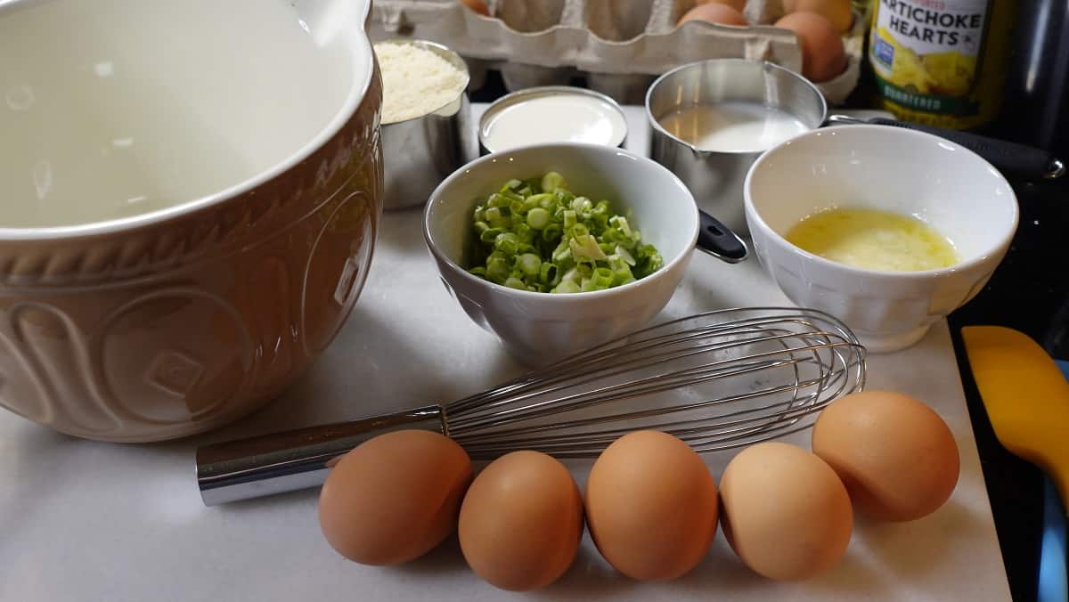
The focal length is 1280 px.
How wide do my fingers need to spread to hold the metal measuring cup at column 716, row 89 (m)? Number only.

0.074

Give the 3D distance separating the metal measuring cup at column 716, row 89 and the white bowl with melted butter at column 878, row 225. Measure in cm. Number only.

13.4

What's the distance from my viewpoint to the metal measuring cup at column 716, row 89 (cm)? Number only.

66.0

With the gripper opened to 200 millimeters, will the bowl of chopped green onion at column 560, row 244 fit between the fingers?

yes

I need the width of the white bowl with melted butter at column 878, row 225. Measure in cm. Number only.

11.4

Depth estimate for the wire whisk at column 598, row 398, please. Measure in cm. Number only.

51.4

